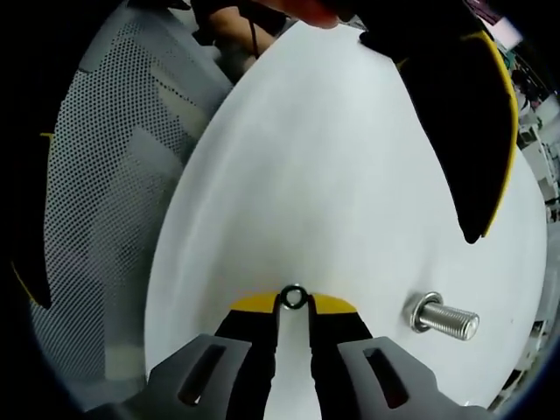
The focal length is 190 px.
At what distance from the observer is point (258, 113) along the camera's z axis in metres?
0.154

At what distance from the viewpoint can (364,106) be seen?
0.156 m

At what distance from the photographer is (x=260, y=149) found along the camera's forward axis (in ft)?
0.476

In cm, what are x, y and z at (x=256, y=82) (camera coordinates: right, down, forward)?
(-3.3, -14.3, 16.4)

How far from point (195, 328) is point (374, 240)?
158 mm

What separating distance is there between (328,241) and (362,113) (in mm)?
130

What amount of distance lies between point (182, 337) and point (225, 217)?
0.112m

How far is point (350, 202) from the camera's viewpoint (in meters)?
0.135

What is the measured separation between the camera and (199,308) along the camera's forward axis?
120 millimetres

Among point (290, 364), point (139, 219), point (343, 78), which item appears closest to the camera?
point (290, 364)

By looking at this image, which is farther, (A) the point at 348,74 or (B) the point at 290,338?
(A) the point at 348,74

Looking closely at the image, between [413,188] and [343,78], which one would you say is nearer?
[413,188]

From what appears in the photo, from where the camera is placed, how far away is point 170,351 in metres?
0.109

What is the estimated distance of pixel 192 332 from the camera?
0.376ft

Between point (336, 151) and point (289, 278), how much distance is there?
0.106 metres

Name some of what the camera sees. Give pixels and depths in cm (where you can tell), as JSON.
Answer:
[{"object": "upright steel bolt", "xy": [444, 318]}, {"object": "small metal washer", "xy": [293, 297], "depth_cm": 12.1}, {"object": "white table", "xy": [332, 175], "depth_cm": 14.0}]

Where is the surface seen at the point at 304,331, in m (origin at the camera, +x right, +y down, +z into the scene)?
(0.012, 0.085, 0.116)

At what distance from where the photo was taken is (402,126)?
0.152 m
